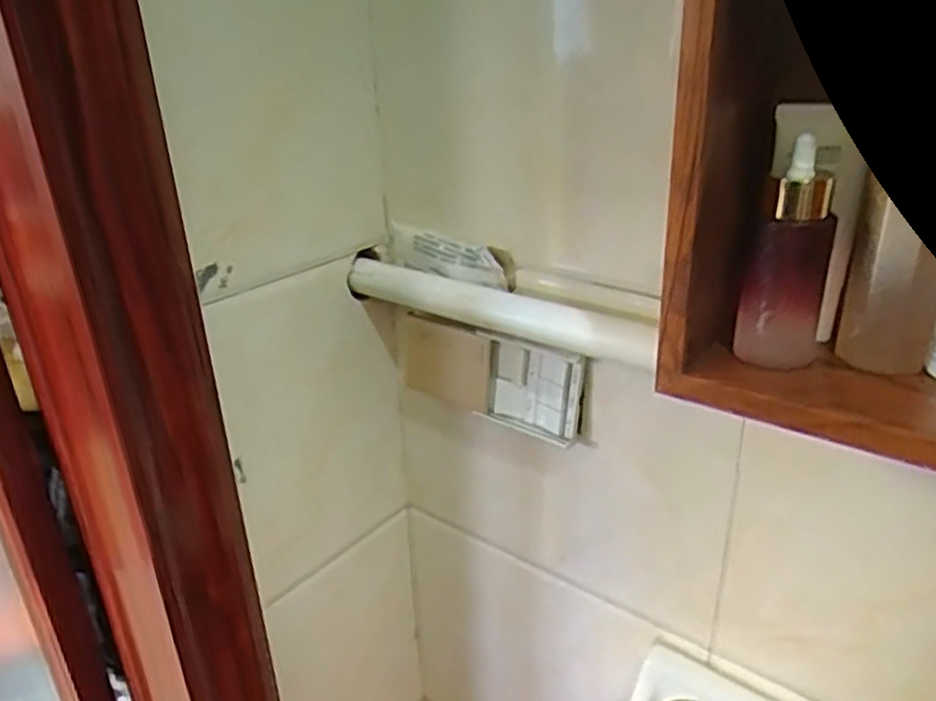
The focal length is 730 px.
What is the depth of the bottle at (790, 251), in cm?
39.9
